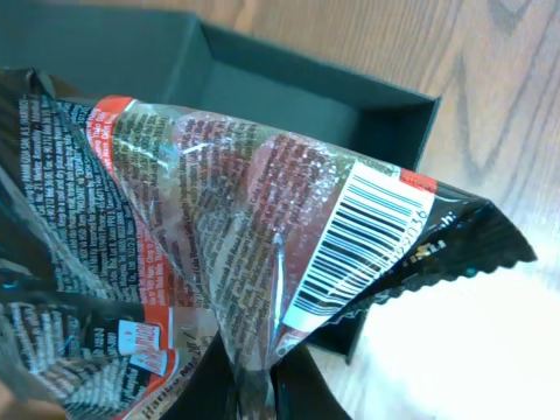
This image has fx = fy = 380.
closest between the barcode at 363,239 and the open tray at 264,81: barcode
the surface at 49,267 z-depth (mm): 94
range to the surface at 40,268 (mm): 94
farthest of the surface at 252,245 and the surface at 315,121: surface at 315,121
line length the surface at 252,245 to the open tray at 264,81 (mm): 298
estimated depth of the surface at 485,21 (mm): 350
